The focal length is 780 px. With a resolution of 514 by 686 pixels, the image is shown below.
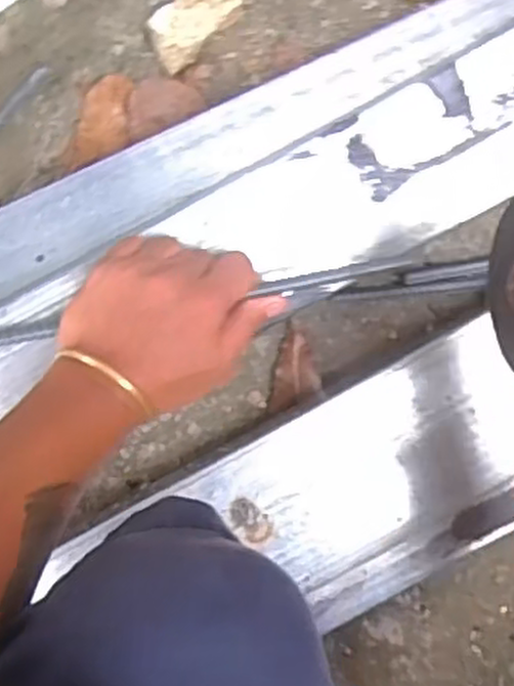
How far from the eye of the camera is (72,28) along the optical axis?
612mm

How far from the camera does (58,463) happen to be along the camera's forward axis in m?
0.40

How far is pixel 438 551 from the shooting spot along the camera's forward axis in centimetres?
58.7

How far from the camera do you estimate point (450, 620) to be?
645 millimetres

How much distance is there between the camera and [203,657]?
0.29m

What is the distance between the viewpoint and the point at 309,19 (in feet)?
2.05

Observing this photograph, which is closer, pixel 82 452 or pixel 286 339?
pixel 82 452

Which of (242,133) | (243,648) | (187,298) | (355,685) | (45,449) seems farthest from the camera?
(355,685)

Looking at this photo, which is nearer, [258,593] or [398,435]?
[258,593]

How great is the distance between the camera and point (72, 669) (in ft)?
0.93

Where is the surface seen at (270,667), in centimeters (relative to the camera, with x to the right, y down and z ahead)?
(0.5, 12.4, 30.4)

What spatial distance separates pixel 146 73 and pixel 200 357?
0.27 metres

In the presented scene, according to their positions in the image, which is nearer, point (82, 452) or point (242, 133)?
point (82, 452)

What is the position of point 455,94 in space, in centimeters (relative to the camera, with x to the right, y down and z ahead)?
(14.5, -18.2, 57.9)

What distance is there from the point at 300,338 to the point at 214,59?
229 millimetres

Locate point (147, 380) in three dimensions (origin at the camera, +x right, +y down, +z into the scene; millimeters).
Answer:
(-65, 22, 460)

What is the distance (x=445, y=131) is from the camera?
586mm

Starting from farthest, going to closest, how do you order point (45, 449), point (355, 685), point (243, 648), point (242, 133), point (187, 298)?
point (355, 685), point (242, 133), point (187, 298), point (45, 449), point (243, 648)

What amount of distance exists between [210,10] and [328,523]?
1.307 ft

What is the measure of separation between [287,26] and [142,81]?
0.12 metres

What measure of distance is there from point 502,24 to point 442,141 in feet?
0.30

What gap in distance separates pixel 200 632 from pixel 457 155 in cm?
41.9

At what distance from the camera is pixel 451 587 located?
640mm
